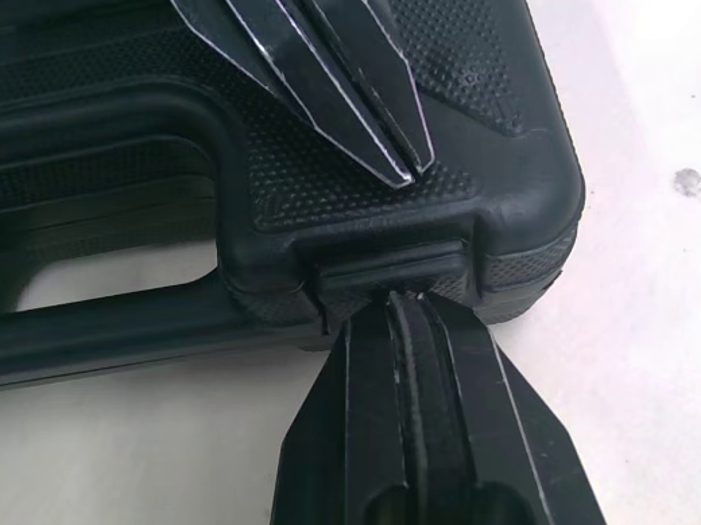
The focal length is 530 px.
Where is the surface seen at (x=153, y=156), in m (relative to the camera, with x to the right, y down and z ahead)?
(-0.044, -0.024, 0.119)

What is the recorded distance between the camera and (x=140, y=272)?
0.156 metres

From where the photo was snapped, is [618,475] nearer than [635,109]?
Yes

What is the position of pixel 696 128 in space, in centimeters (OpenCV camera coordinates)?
(9.7, -3.8, 14.3)

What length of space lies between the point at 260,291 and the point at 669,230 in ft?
0.350

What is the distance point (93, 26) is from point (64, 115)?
0.023 m

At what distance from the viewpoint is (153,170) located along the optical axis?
0.124 metres

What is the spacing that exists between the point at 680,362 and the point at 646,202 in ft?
0.141

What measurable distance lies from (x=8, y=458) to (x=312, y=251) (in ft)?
0.380

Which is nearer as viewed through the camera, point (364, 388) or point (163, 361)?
point (364, 388)

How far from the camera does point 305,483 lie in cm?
5.9

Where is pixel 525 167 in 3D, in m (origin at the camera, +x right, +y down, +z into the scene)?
(0.030, -0.016, 0.090)

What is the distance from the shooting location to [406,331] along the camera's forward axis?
74mm

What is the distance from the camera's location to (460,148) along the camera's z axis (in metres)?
0.091

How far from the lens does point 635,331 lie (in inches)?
4.91

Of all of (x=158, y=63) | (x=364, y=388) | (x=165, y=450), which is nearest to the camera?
(x=364, y=388)

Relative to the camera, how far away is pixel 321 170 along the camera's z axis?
9.2cm

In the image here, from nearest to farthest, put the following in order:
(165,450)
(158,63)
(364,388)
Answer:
(364,388), (158,63), (165,450)

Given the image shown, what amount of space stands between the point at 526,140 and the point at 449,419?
0.053 m

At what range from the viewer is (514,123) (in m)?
0.092

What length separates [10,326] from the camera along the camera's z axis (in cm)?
11.8
